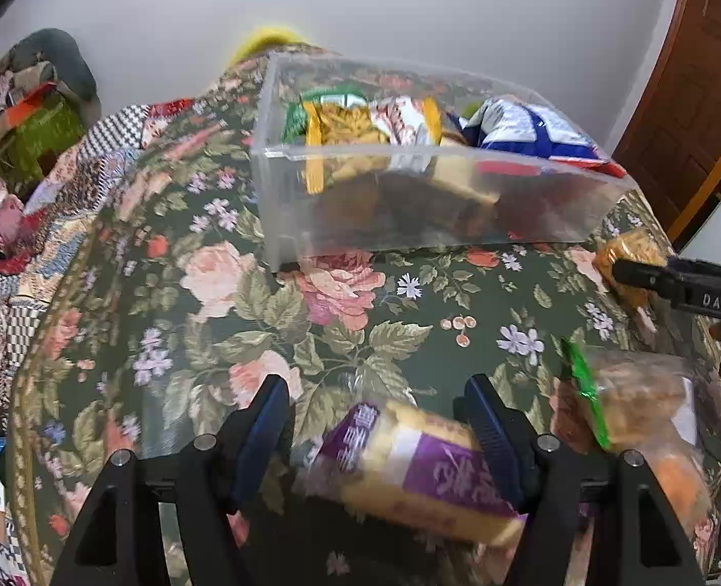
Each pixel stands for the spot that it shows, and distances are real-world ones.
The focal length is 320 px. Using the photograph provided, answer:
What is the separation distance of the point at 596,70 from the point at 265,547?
2.18 meters

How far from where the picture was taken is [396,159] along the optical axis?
0.409 ft

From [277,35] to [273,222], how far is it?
1317 millimetres

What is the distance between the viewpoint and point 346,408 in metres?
0.13

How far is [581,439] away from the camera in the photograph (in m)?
0.12

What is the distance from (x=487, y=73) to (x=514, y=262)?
1537 millimetres

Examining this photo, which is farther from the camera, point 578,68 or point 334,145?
point 578,68

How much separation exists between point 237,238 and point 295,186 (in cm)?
7.3

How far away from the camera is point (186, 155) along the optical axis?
233 millimetres

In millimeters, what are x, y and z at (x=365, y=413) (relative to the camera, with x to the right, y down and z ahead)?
(2, 43, 108)

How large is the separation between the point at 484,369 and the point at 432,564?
9.5 centimetres

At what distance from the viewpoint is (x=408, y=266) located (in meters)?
0.18

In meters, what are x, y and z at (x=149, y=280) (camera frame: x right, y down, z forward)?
(-0.124, -0.008, 0.156)

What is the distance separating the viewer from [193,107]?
362mm

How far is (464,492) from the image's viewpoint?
0.291 ft

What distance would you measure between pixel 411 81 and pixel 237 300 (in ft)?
0.74

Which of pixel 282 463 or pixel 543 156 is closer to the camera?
pixel 282 463

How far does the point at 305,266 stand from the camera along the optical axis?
0.17m

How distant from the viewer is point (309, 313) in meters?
0.16

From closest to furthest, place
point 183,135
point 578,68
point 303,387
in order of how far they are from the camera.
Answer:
point 303,387 < point 183,135 < point 578,68

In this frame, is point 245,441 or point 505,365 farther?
point 505,365

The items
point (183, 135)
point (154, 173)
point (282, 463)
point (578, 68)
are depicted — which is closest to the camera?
point (282, 463)

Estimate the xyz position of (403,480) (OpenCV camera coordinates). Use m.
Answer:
(0.014, 0.063, 0.092)
